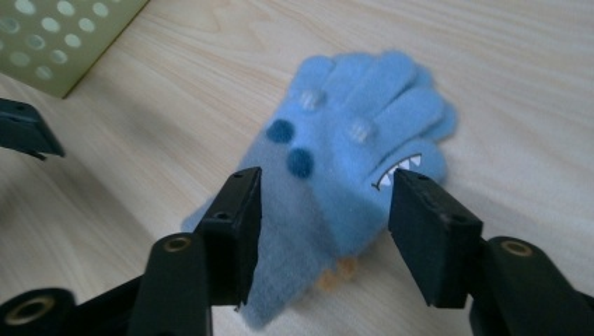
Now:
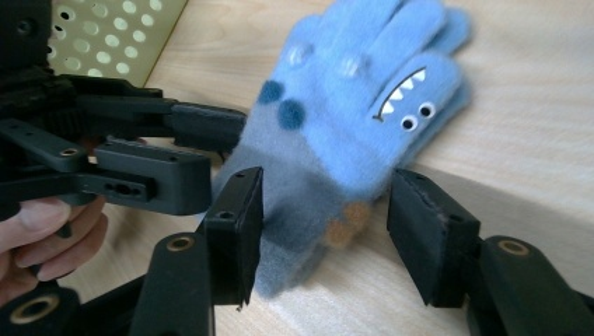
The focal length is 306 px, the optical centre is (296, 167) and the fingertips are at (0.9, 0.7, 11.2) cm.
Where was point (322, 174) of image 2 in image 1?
[323, 227]
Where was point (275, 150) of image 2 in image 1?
[277, 188]
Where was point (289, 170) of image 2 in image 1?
[290, 213]
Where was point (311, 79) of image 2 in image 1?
[322, 130]
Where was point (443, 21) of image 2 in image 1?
[440, 116]
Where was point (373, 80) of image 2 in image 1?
[377, 151]
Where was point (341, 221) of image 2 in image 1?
[332, 272]
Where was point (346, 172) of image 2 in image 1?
[344, 230]
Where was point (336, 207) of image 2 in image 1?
[331, 260]
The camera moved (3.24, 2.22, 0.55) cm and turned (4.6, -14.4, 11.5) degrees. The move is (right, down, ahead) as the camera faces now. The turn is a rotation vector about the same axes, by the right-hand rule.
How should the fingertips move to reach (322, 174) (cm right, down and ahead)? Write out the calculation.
In image 1: (323, 227)
Lens distortion: small
Without the rotation = (323, 227) rotated by (-4.6, 14.4, -11.5) degrees = (420, 242)
Shift in x = 420 - 322 = 98 px
Pixels from centre = 420 - 296 = 124 px
Depth = (focal length · move right - pixels from centre · move ahead) / shift = (306 · 3.24 - 124 · 0.55) / 98 = (991.44 - 68.2) / 98 = 923.24 / 98 = 9.4 cm
Right of the camera = (x - centre x) · depth / focal length = (322 - 296) · 9.4 / 306 = 0.8 cm
Down from the camera = (y - centre y) · depth / focal length = (174 - 167) · 9.4 / 306 = 0.2 cm
From the fingertips = (right, down, depth) - fingertips = (0.8, 0.2, 9.4) - (0.9, 0.7, 11.2) = (-0.1, -0.5, -1.8) cm
Between the fingers? yes
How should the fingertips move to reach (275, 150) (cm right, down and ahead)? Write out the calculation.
In image 1: (277, 188)
Lens distortion: small
Without the rotation = (277, 188) rotated by (-4.6, 14.4, -11.5) degrees = (362, 209)
Shift in x = 362 - 275 = 87 px
Pixels from centre = 362 - 296 = 66 px
Depth = (focal length · move right - pixels from centre · move ahead) / shift = (306 · 3.24 - 66 · 0.55) / 87 = (991.44 - 36.3) / 87 = 955.14 / 87 = 11.0 cm
Right of the camera = (x - centre x) · depth / focal length = (275 - 296) · 11.0 / 306 = -0.8 cm
Down from the camera = (y - centre y) · depth / focal length = (150 - 167) · 11.0 / 306 = -0.6 cm
From the fingertips = (right, down, depth) - fingertips = (-0.8, -0.6, 11.0) - (0.9, 0.7, 11.2) = (-1.7, -1.3, -0.2) cm
Between the fingers? maybe
